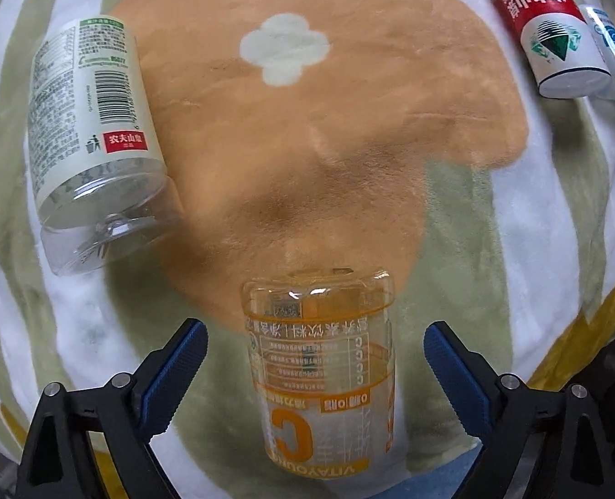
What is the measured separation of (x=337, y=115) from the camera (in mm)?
117

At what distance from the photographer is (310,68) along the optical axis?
11.6cm

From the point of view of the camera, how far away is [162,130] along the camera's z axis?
117mm

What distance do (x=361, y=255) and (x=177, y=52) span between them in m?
0.145

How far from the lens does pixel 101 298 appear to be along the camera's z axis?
4.87 inches

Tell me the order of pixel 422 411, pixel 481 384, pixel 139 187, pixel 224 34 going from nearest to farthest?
pixel 481 384, pixel 139 187, pixel 224 34, pixel 422 411

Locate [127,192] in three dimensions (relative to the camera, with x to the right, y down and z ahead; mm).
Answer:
(-65, -20, 85)

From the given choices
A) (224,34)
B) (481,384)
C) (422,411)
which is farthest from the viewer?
(422,411)

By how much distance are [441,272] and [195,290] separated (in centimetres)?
12.0

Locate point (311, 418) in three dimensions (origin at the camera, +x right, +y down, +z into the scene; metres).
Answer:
(0.001, 0.056, 0.081)

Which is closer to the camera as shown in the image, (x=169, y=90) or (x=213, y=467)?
(x=169, y=90)

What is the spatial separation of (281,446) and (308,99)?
147 millimetres

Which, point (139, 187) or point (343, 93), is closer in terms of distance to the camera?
point (139, 187)

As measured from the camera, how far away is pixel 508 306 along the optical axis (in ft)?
0.420

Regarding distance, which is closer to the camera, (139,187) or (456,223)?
(139,187)

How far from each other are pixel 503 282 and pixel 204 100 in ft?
0.601

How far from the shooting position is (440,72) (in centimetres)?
11.4

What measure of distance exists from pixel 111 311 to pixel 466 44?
0.254 meters

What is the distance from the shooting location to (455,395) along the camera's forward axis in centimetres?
7.8

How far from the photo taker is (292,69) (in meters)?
0.116

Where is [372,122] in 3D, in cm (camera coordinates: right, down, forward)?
(2.9, -5.8, 11.7)

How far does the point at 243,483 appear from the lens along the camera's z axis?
0.139m

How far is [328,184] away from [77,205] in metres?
0.103
